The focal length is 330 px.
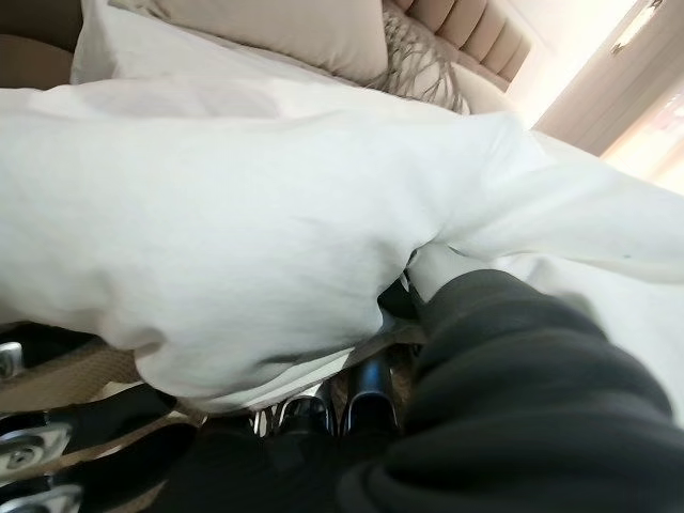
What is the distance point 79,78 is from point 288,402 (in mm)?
706

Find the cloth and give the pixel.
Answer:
[236, 268]

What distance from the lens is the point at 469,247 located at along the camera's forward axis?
0.08 metres

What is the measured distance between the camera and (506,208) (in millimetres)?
84

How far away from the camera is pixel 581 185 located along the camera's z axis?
8.7cm

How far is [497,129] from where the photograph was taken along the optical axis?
8.6cm

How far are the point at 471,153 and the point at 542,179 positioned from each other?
0.02m

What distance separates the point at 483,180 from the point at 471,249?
0.02 m

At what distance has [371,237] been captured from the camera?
70mm

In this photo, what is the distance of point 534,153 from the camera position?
8.9 centimetres

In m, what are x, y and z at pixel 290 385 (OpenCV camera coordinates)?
(-0.011, 0.030, 0.076)

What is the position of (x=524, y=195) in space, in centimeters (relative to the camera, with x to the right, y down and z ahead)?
(4.7, -1.6, 8.5)

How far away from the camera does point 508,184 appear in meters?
0.08

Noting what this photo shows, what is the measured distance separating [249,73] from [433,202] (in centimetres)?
57.3

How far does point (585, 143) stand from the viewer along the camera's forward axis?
2.25m
